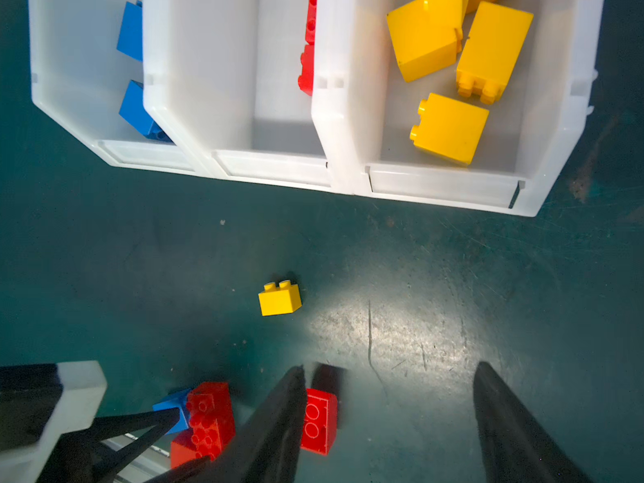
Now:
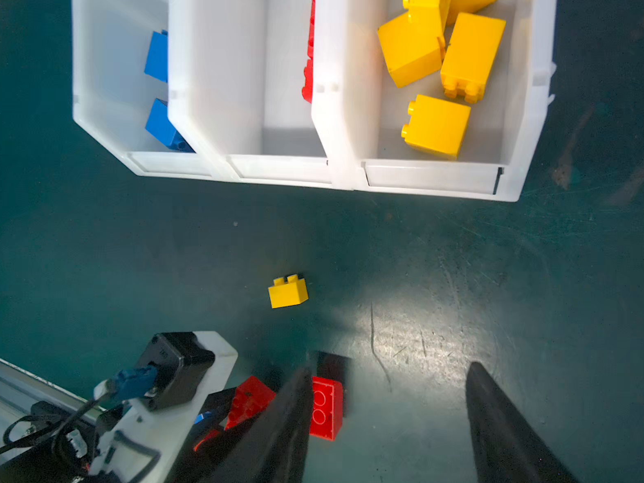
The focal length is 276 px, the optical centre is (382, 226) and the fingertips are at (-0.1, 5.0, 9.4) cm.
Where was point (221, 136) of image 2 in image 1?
[205, 129]
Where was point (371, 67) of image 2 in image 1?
[379, 59]
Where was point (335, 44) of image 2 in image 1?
[340, 32]
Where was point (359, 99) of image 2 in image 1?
[365, 95]
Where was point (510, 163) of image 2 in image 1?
[532, 177]
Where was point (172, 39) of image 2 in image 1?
[147, 16]
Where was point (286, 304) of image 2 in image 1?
[278, 312]
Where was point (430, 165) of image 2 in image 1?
[443, 174]
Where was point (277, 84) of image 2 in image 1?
[270, 70]
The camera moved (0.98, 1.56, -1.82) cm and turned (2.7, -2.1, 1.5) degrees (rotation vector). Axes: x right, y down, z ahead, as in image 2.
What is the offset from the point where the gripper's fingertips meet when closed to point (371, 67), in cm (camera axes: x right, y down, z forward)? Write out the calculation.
Match in image 1: (379, 59)
Lens distortion: small
With the camera's turn undone = (379, 59) rotated by (-2.7, 2.1, -1.5) degrees = (385, 76)
Parallax in x = 385 - 371 = 14 px
Pixels from centre = 385 - 382 = 3 px
Depth = (focal length * move right - pixels from centre * move ahead) / parallax = (276 * 0.98 - 3 * (-1.82)) / 14 = (270.48 - (-5.46)) / 14 = 275.94 / 14 = 19.7 cm
Right of the camera ~ -0.8 cm
Down from the camera ~ -10.6 cm
Offset = (right, down, depth) - fingertips = (-0.8, -10.6, 19.7) - (-0.1, 5.0, 9.4) = (-0.7, -15.6, 10.3) cm
Between the fingers? no
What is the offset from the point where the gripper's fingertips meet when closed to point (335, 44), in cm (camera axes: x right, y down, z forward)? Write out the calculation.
Match in image 1: (340, 32)
Lens distortion: small
With the camera's turn undone = (340, 32) rotated by (-2.7, 2.1, -1.5) degrees = (347, 53)
Parallax in x = 347 - 335 = 12 px
Pixels from centre = 347 - 382 = -35 px
Depth = (focal length * move right - pixels from centre * move ahead) / parallax = (276 * 0.98 - (-35) * (-1.82)) / 12 = (270.48 - 63.7) / 12 = 206.78 / 12 = 17.2 cm
Right of the camera ~ -3.0 cm
Down from the camera ~ -10.6 cm
Offset = (right, down, depth) - fingertips = (-3.0, -10.6, 17.2) - (-0.1, 5.0, 9.4) = (-2.9, -15.6, 7.8) cm
Between the fingers? no
